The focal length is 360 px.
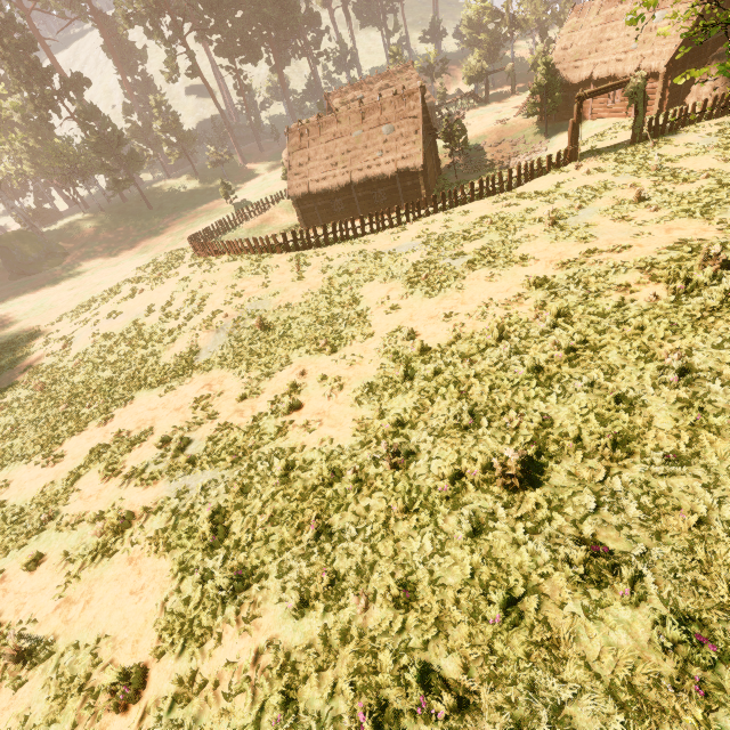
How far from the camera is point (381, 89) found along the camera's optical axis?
4619cm

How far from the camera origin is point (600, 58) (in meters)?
30.2

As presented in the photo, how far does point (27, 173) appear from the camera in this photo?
6003 centimetres

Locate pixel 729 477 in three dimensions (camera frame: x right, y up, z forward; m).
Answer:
(5.53, -1.71, 5.54)

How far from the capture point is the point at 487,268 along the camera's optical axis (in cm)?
1590

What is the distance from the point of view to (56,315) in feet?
101

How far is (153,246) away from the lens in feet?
139

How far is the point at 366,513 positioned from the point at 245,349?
1183 cm

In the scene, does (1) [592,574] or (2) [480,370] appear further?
(2) [480,370]

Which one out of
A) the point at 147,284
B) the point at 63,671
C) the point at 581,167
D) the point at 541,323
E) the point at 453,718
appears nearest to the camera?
the point at 453,718

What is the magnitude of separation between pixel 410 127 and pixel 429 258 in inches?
674

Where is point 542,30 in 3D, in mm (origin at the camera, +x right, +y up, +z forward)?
(26635, 50273, 54812)

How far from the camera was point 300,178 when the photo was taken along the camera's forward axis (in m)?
32.6

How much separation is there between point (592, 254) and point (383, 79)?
153ft

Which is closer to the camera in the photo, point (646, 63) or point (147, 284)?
point (147, 284)

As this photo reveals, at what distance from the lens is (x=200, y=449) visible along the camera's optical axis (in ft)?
39.7

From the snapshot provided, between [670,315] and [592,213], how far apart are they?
9.57 meters

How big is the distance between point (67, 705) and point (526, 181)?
2933cm

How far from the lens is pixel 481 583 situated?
5496 mm

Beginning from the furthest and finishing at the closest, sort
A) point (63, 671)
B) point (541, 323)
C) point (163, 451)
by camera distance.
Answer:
point (163, 451) → point (541, 323) → point (63, 671)

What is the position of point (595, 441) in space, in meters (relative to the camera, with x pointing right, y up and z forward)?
(4.28, -1.43, 6.77)

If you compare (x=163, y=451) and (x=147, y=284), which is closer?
(x=163, y=451)

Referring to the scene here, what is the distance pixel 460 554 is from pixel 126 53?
92.5 m
